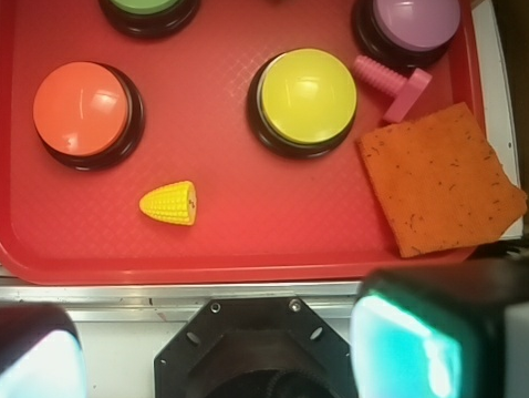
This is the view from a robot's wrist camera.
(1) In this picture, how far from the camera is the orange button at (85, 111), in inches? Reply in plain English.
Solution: The distance from the camera to the orange button at (85, 111) is 10.5 in.
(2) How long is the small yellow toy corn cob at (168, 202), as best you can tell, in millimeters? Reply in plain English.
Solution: In the real world, the longest dimension of the small yellow toy corn cob at (168, 202) is about 46 mm.
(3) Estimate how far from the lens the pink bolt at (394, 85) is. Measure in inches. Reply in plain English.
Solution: Relative to the camera, the pink bolt at (394, 85) sits at a depth of 11.9 in.
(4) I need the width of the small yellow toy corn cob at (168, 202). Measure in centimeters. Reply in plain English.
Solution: The real width of the small yellow toy corn cob at (168, 202) is roughly 3.0 cm.
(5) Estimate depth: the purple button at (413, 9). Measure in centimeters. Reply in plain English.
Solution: From the viewpoint of this photo, the purple button at (413, 9) is 29.4 cm away.
